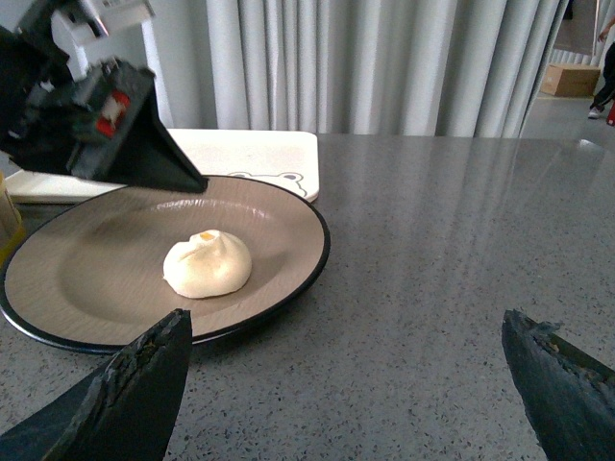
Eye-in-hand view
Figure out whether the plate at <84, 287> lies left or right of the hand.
Left
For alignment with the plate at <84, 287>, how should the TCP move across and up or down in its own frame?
16.5 centimeters to the left, then 9.5 centimeters down
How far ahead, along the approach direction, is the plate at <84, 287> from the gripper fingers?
Approx. 13.5 centimeters
